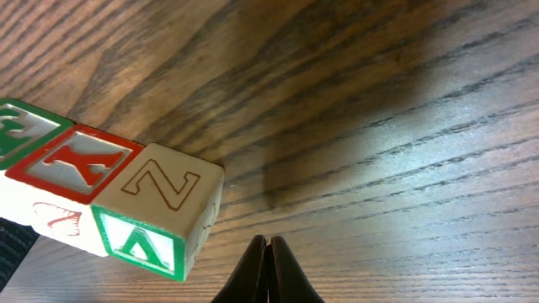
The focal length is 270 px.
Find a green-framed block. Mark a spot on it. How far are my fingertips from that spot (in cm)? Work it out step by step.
Where the fingertips would meet: at (266, 250), depth ≈ 9.5 cm
Green-framed block: at (137, 242), depth ≈ 8.3 cm
Forward = object depth − fingertip depth = 8.3 − 9.5 = -1.2 cm
Right of the fingertips ≈ -3.9 cm
Down from the fingertips ≈ -0.6 cm
Distance = √(forward² + right² + down²) = √((-1.2)² + (-3.9)² + (-0.6)²) = 4.1 cm
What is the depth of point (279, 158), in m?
0.089
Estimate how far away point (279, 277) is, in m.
0.064
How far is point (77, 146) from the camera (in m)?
0.095
